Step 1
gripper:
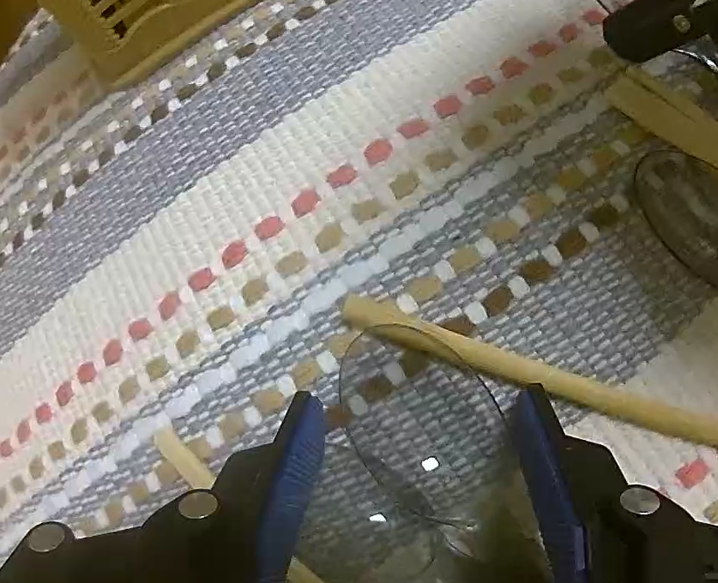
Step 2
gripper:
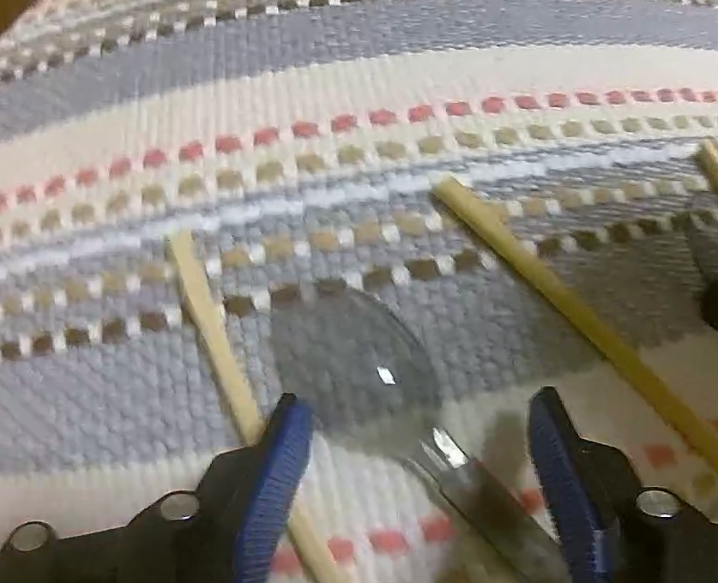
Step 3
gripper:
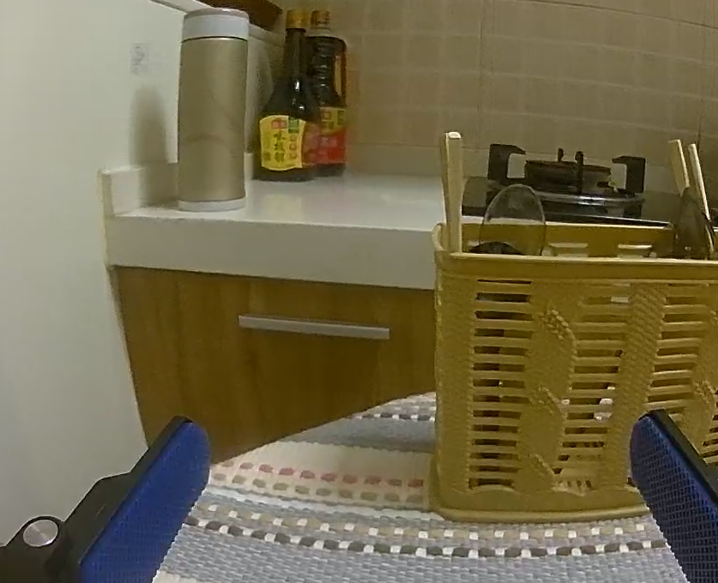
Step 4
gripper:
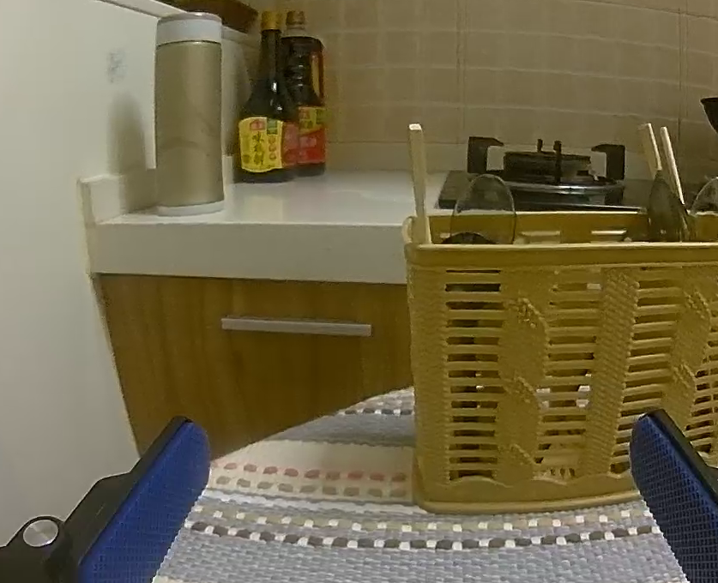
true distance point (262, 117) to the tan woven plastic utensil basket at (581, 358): 25.3in.
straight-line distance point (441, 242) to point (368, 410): 5.6in.
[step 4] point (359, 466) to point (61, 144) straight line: 15.4in.
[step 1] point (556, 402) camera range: 4.9in.
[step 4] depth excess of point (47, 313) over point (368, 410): 2.7in.
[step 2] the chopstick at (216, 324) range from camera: 5.5in.
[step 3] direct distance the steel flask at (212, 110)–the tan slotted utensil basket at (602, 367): 16.3in.
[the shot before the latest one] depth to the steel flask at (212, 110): 18.6in.
